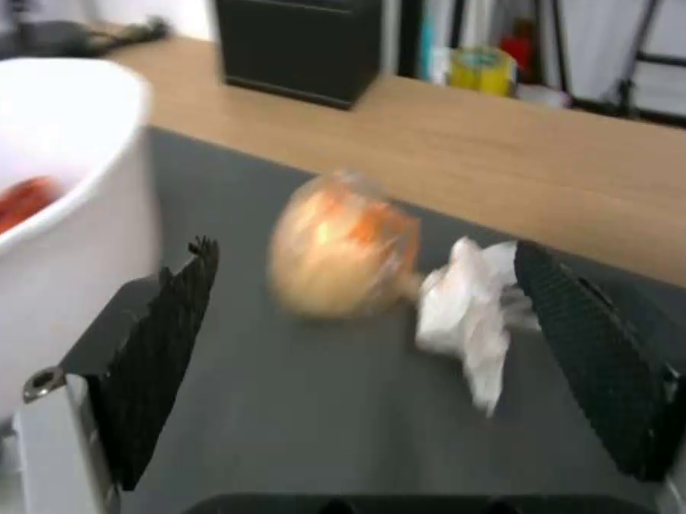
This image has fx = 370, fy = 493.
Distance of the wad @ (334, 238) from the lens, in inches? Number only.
9.0
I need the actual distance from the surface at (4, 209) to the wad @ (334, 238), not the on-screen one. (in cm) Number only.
24.6
